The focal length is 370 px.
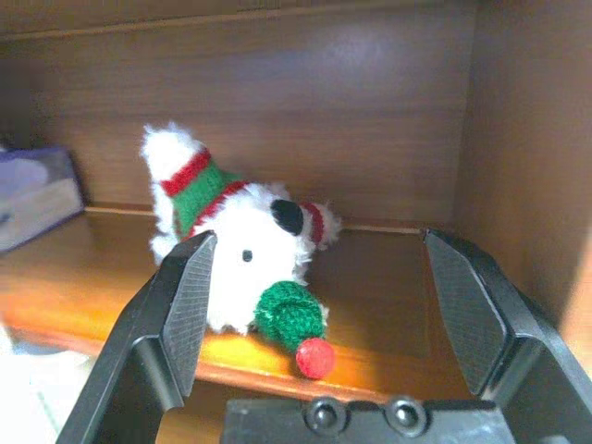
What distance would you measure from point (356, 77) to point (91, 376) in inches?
10.85

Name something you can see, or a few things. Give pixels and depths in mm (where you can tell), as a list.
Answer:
- toy [240, 245]: 199 mm
- purple box [32, 193]

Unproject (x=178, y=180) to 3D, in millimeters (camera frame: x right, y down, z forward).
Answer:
(-67, -24, 217)

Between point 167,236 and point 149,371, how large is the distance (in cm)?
21.2

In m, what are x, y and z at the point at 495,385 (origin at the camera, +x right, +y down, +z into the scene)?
(0.043, 0.035, 0.077)

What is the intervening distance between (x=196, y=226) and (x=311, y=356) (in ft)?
0.32

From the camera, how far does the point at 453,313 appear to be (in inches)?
3.77

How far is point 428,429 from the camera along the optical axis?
0.06m

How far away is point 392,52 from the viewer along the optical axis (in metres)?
0.27

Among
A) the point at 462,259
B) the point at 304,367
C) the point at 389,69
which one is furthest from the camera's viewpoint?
the point at 389,69

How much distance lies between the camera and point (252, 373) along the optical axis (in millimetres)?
171

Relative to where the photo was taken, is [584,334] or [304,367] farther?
[304,367]

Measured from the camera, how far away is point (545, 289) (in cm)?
10.0

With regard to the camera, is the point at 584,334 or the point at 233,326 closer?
the point at 584,334

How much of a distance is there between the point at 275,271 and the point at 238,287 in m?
0.02

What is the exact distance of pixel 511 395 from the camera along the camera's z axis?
76 millimetres

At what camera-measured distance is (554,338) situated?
2.79 inches

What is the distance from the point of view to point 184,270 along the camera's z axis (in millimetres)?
88
